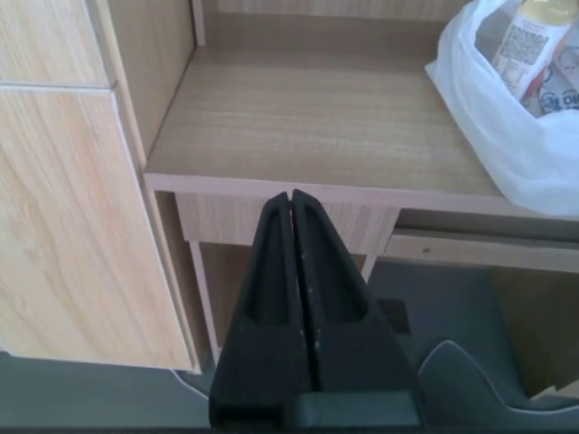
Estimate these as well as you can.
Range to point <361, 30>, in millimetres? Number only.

762

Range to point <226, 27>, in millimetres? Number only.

735

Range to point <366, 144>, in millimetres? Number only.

548

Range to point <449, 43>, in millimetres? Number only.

556

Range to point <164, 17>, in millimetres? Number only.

521

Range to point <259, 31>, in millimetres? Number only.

732

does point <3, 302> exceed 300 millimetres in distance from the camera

yep

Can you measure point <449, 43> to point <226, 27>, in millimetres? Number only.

388

